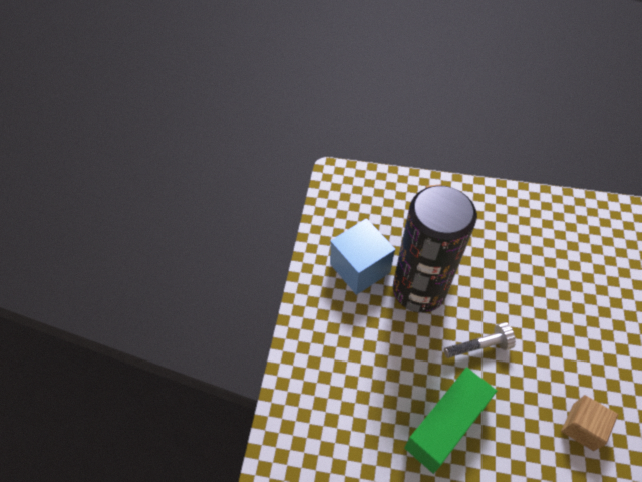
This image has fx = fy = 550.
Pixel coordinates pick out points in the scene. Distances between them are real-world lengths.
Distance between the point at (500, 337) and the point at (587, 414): 91 millimetres
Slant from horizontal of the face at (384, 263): 90 deg
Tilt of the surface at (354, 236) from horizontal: 0 deg
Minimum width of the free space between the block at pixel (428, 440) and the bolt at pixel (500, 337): 17 millimetres
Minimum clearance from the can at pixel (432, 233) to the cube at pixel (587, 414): 139 millimetres
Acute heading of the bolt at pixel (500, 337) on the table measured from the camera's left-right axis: 16 deg
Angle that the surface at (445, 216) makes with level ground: 0 deg
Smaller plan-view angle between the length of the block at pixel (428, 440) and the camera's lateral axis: 47 deg
